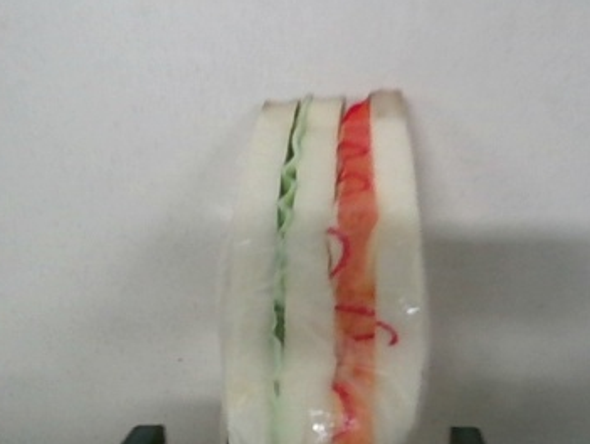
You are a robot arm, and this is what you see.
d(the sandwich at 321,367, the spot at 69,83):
13.0 centimeters.
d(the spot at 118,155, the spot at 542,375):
16.3 centimeters.
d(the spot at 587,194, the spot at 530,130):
2.9 centimeters.
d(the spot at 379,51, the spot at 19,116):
11.8 centimeters.
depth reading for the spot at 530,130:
21.0 centimeters.
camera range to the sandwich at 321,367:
14.9 centimeters.
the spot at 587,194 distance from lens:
21.1 centimeters.
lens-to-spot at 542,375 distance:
22.0 centimeters.
